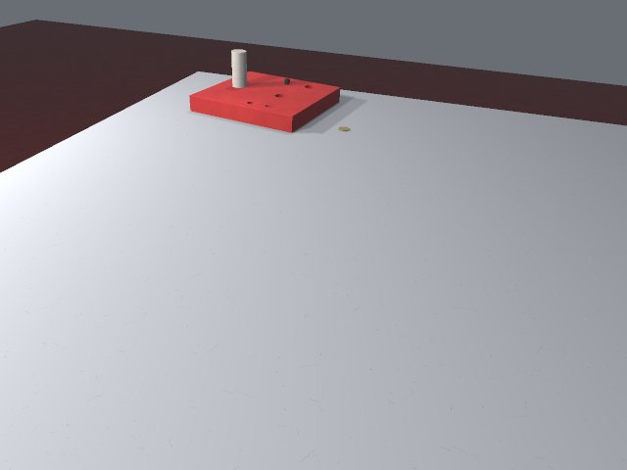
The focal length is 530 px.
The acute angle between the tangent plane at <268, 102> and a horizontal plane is 1°.
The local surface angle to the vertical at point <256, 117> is 0°.
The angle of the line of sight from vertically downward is 59°.
